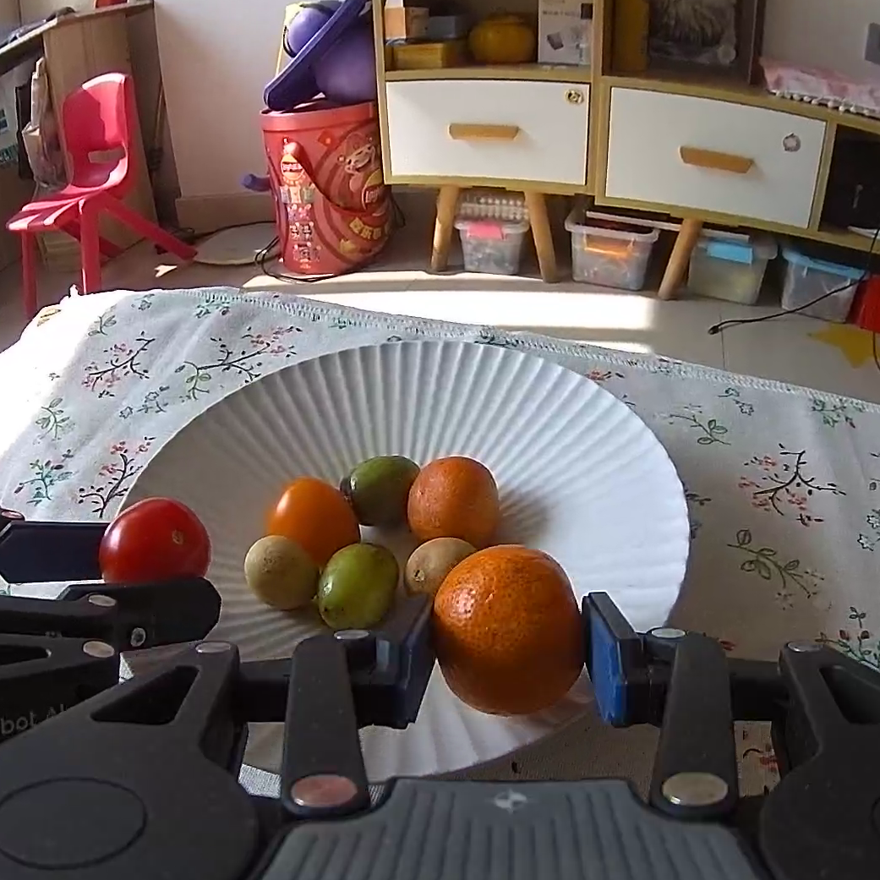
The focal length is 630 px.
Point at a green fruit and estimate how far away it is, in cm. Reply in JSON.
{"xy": [355, 589], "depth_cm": 20.0}
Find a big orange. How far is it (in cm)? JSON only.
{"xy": [505, 612], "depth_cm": 12.1}
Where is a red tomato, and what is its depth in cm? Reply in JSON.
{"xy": [154, 540], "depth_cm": 15.9}
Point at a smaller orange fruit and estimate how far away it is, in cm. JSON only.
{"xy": [313, 513], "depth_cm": 21.9}
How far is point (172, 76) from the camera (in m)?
1.242
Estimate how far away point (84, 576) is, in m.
0.164
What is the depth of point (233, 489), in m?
0.244
